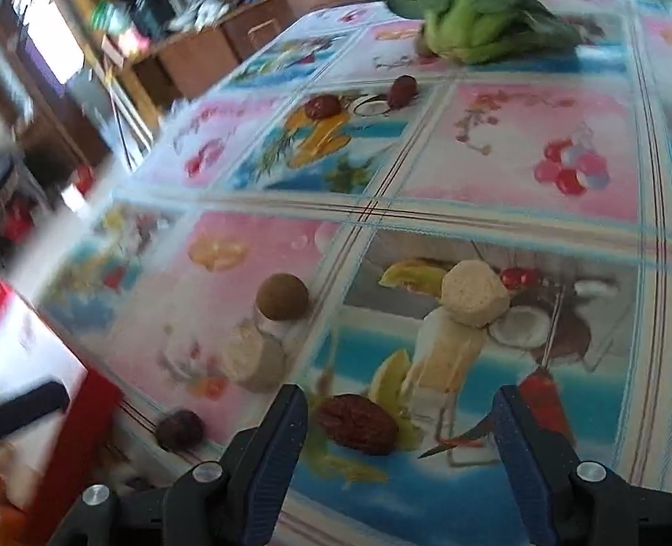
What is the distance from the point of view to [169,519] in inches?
2.46

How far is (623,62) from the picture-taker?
0.219m

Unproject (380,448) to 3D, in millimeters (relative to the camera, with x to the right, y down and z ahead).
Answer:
(14, 59, 128)

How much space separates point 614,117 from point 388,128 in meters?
0.146

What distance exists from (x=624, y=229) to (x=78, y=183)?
3496 millimetres

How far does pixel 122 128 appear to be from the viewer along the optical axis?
1.920 meters

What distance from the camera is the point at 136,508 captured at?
7.0 centimetres

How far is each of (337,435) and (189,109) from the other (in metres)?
0.411

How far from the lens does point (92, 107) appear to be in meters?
3.203

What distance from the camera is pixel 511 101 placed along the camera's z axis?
0.231 meters

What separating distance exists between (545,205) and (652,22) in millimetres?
273

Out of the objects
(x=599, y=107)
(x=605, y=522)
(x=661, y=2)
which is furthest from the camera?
(x=661, y=2)

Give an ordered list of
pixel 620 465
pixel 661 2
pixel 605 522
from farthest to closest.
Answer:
1. pixel 661 2
2. pixel 620 465
3. pixel 605 522

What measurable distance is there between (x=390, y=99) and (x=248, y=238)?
140mm

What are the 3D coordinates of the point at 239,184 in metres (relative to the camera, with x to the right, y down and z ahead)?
(-0.071, -0.063, 0.285)

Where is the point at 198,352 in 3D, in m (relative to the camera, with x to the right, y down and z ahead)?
(-0.073, 0.040, 0.202)

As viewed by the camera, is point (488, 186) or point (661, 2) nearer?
point (488, 186)

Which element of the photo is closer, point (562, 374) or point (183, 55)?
point (562, 374)

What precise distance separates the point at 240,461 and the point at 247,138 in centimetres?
29.8

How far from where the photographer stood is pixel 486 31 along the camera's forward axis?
25.1 cm

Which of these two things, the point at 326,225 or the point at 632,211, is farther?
the point at 326,225

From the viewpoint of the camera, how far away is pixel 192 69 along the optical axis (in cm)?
139.7

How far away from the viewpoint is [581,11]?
0.891 ft
